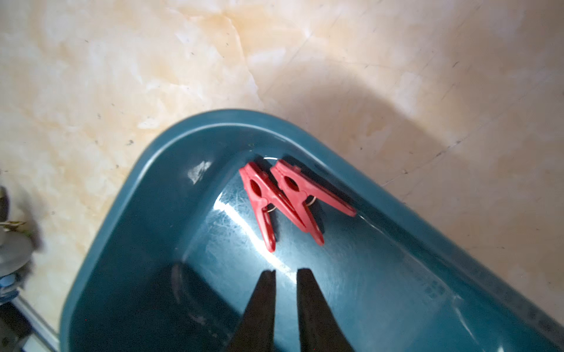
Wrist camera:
Give the lateral move that would center the gripper on the red clothespin at (298, 186). [mm]
9 millimeters right
Guess how far the red clothespin at (298, 186) is from the lens. [mm]
120 millimeters
